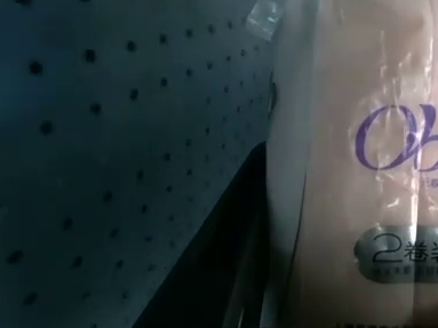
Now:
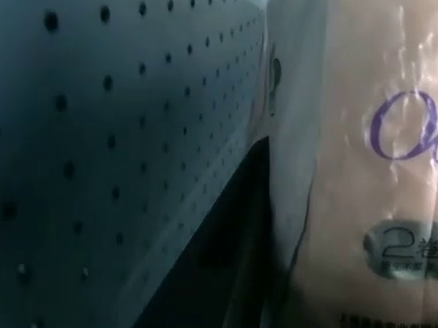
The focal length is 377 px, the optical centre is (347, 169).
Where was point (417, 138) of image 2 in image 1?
moved
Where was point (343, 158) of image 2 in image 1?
moved
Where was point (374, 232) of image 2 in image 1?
moved
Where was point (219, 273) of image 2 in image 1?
on the gripper
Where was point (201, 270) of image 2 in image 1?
on the gripper
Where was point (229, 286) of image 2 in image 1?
on the gripper
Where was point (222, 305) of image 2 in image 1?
on the gripper
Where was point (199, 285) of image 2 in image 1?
on the gripper
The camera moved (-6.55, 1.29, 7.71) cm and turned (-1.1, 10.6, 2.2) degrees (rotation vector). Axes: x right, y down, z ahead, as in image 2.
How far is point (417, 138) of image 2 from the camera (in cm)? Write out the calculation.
Same point in image 1: it moved, so can't triangulate
Depth: about 8.0 cm
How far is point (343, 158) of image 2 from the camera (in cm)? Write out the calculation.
Same point in image 1: it moved, so can't triangulate
Depth: about 8.2 cm
